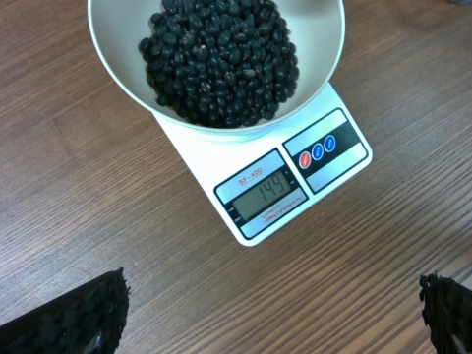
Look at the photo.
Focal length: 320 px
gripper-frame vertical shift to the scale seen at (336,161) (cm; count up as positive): -4.6
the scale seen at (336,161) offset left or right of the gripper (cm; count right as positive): +5.0
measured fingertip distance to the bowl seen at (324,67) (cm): 18.1
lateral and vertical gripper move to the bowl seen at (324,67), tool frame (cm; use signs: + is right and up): +3.0, +4.2
